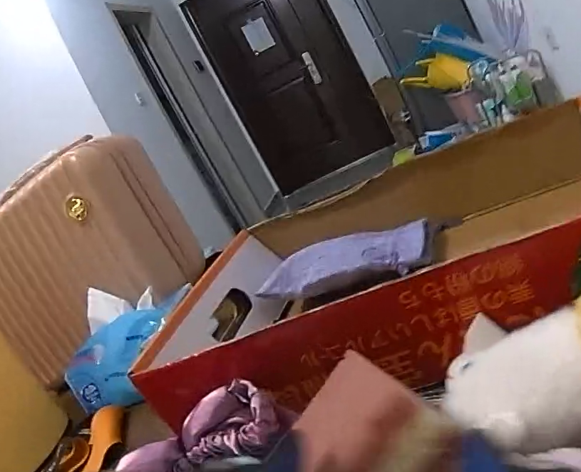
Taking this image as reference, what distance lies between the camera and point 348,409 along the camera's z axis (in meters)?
0.145

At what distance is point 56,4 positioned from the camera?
8.661 feet

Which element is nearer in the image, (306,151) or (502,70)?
(502,70)

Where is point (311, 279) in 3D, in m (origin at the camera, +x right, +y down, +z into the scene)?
(0.016, 0.034, 0.409)

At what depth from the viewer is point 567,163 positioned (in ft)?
1.307

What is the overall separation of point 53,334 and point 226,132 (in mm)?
4107

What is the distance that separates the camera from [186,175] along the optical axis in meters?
3.448

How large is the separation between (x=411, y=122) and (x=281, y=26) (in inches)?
75.63

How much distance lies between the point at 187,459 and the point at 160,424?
0.483 ft

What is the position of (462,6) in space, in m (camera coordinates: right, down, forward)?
(0.903, -1.334, 2.697)

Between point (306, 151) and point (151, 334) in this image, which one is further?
point (306, 151)

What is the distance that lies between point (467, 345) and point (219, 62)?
4.847 meters

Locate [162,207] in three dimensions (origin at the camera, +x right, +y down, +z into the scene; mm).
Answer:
(-156, -38, 634)

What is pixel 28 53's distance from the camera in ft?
8.587

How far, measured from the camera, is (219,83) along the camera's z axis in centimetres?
477.1

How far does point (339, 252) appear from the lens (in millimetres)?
414

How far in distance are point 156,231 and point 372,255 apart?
0.299 m

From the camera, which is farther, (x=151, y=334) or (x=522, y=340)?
(x=151, y=334)

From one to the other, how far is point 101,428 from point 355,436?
34.8 cm

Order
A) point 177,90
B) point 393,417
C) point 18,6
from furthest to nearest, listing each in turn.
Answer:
point 177,90 → point 18,6 → point 393,417

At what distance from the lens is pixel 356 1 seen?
2.806 meters

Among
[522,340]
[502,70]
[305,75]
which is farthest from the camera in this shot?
[305,75]

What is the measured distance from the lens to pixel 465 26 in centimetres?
272.8
